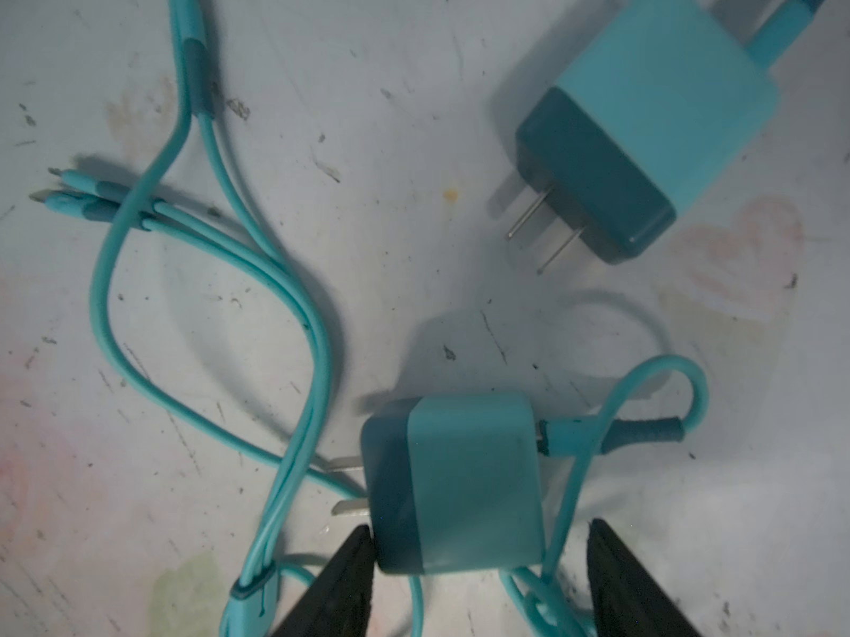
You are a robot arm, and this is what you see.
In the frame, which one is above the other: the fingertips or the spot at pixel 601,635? The fingertips appear above the spot at pixel 601,635 in the frame.
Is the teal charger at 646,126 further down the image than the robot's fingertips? No.
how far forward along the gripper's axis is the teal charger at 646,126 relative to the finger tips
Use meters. Approximately 0.027 m.
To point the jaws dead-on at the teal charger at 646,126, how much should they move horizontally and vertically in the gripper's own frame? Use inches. Move 1.5 in right and 3.5 in up.
